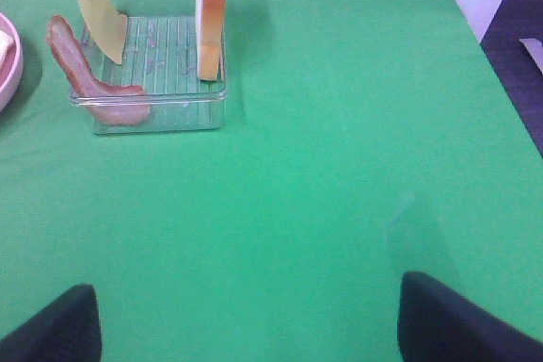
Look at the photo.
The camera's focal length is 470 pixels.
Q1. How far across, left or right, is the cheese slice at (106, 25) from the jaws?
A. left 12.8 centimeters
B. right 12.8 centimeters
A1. A.

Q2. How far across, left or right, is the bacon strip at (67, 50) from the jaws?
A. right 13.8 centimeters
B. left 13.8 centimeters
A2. B.

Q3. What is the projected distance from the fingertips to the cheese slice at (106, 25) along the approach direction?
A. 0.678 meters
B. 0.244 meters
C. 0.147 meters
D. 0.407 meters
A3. D.

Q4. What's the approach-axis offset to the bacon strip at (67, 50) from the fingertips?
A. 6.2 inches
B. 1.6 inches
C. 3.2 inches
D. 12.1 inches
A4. D.

